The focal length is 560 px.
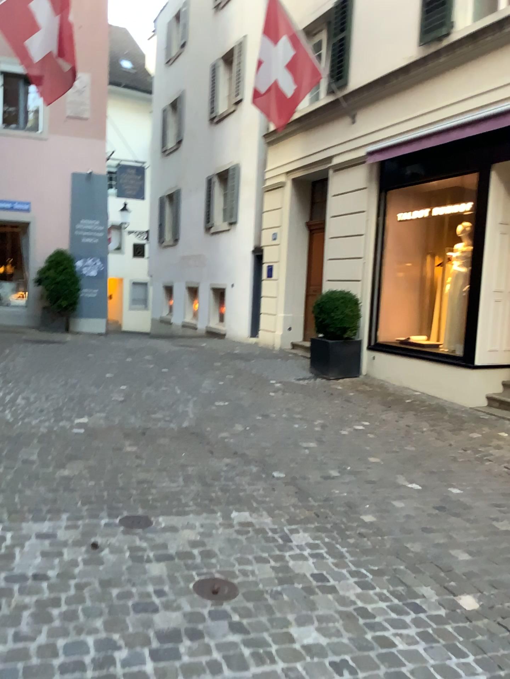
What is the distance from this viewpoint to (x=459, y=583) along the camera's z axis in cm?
289

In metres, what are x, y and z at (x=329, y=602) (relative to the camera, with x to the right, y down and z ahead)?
(0.34, 1.22, 2.55)

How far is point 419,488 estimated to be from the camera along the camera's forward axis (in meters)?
4.30

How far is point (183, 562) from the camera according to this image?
108 inches

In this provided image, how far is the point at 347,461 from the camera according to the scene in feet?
15.6

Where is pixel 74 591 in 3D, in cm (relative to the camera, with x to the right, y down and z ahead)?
(-76, 110, 238)

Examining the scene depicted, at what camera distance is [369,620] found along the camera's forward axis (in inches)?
95.9

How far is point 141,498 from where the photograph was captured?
3.48 meters

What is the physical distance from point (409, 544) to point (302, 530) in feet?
2.05

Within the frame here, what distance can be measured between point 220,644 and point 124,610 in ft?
1.39

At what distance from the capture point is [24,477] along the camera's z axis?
11.8ft

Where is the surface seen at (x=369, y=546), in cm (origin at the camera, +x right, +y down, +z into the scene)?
(65, 121, 319)

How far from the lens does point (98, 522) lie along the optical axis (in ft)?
10.1

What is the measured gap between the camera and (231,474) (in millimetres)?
4137
